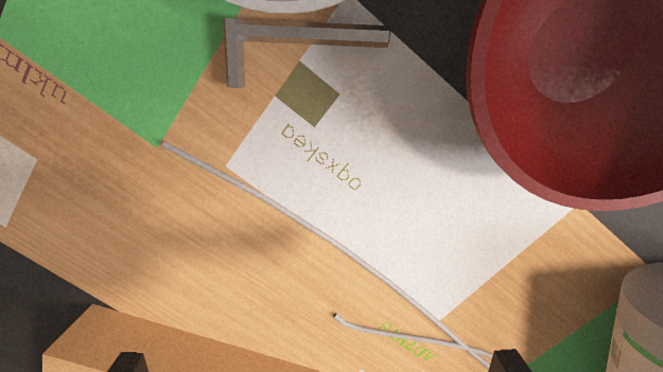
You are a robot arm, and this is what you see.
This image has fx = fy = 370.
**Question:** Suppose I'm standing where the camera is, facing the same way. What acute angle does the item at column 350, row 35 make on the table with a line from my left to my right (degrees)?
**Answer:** 3

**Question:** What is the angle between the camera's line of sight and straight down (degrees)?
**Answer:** 20

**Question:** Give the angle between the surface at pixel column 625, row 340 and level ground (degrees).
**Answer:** 84

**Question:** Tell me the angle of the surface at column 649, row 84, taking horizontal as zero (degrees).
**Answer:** 34

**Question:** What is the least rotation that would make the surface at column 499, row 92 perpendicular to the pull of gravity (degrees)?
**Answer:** 41

